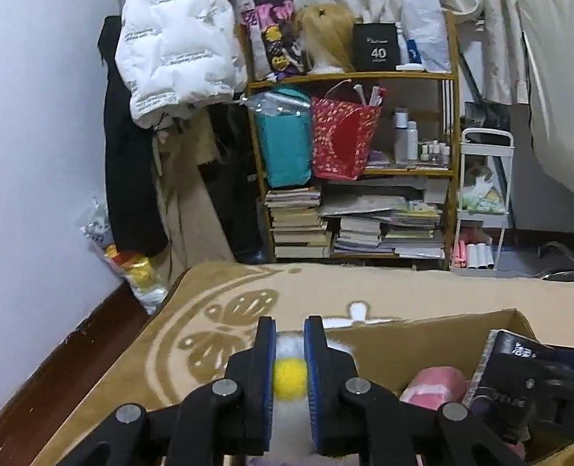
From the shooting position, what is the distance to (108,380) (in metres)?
0.352

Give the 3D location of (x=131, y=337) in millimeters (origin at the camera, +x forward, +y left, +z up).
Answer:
(1079, 614, -406)

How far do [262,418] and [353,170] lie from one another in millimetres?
934

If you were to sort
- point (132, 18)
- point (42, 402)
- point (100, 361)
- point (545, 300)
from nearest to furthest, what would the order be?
point (545, 300), point (132, 18), point (42, 402), point (100, 361)

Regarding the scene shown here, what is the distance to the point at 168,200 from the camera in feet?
3.332

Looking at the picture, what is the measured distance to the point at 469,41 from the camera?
898mm

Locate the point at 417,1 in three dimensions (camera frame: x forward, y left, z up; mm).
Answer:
(714, -402, 726)

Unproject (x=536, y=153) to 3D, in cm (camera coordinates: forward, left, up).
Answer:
(82.8, -88.4, 29.5)

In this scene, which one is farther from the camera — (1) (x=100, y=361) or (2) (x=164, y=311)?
(1) (x=100, y=361)

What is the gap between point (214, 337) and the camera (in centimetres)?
41.8

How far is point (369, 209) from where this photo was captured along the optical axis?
1.062 metres

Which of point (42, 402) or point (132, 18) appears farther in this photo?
point (42, 402)

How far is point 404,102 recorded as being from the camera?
1.056 metres

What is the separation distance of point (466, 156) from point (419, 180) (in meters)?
0.225

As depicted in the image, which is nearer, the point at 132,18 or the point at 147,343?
the point at 147,343

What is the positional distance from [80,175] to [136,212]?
29.2 centimetres

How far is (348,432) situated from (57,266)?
1.147 m

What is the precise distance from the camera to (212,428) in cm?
5.7

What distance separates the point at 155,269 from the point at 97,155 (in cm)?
48.8

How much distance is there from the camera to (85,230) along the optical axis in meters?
0.911

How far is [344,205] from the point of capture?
1091mm

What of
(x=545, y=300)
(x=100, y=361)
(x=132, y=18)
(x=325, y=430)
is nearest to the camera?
(x=325, y=430)

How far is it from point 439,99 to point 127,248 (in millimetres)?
1255
